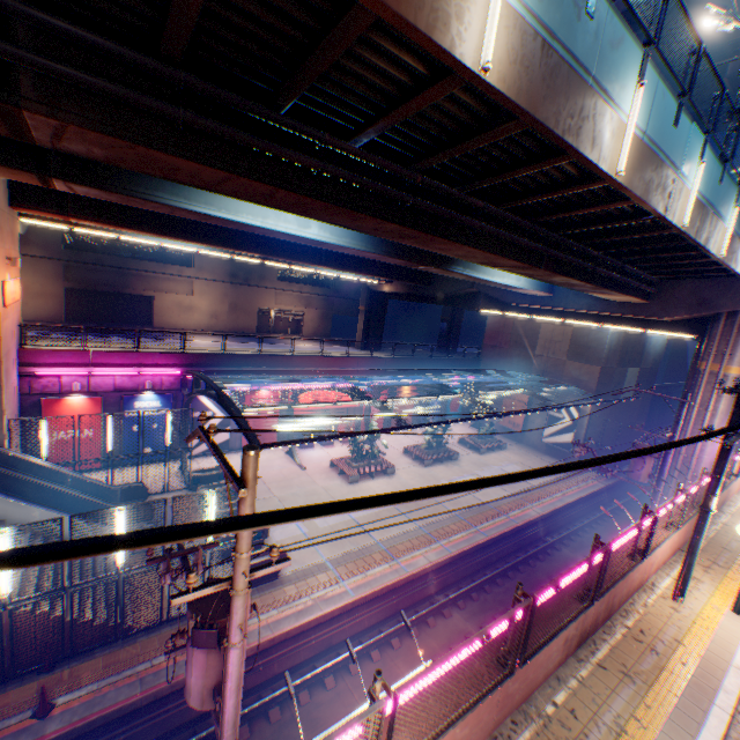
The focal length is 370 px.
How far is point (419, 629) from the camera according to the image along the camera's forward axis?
51.0 feet

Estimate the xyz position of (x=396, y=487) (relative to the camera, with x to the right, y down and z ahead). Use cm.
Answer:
(174, 784, 2470)

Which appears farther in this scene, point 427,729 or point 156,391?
point 156,391

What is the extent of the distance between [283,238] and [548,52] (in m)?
10.8

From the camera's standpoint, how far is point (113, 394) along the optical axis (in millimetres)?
21453

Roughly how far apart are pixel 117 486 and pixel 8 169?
48.7 feet

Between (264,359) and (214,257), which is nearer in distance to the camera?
(264,359)

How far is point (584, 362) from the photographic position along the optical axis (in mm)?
32500

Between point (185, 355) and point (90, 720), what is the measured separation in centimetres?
1734

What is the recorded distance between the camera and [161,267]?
39094 mm

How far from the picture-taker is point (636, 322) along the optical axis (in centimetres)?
2194

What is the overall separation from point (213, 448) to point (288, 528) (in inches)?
611

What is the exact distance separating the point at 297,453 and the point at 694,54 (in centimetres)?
2592

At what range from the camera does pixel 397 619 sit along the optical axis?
15.9 metres

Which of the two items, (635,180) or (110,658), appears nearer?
(635,180)

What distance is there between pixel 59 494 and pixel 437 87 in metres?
19.5

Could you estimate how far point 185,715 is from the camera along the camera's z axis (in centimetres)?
1128

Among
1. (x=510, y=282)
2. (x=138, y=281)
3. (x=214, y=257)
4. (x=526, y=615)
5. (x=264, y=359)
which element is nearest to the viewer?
(x=526, y=615)

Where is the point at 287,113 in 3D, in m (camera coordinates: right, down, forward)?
(-1.62, -5.03, 7.27)

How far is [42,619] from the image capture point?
10617 mm

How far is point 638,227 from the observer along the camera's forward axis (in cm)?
1262

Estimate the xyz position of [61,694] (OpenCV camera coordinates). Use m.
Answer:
(-8.65, 9.11, 10.39)

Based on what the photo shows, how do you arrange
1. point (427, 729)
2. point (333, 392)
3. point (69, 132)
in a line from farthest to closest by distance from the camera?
point (333, 392)
point (69, 132)
point (427, 729)
